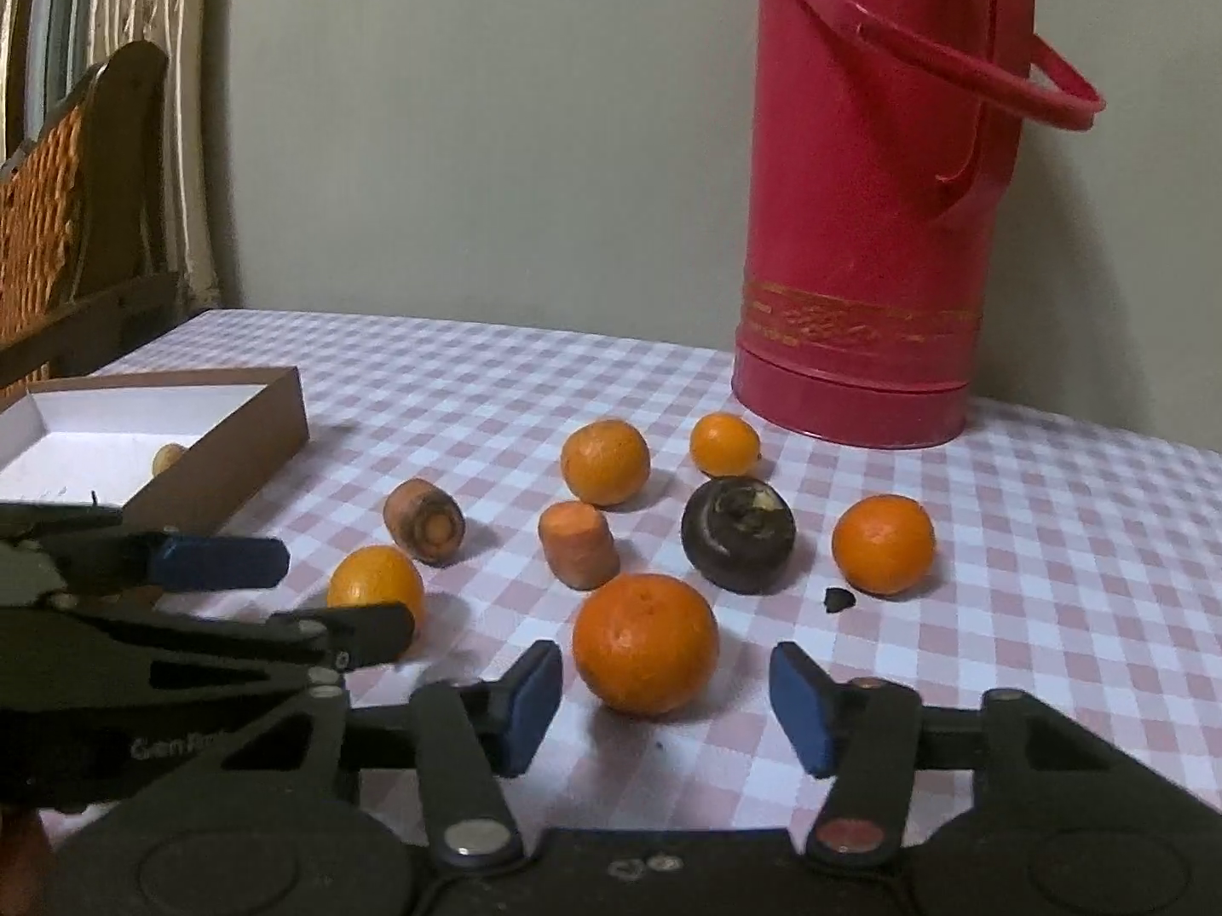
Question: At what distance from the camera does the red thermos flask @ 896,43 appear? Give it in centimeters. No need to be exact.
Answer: 19

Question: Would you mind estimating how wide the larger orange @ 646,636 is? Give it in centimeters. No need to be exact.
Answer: 4

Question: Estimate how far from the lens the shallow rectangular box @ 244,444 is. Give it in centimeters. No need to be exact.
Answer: 26

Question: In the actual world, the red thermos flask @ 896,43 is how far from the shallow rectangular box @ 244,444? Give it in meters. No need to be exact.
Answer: 0.34

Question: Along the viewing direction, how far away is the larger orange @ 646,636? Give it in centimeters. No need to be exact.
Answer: 16

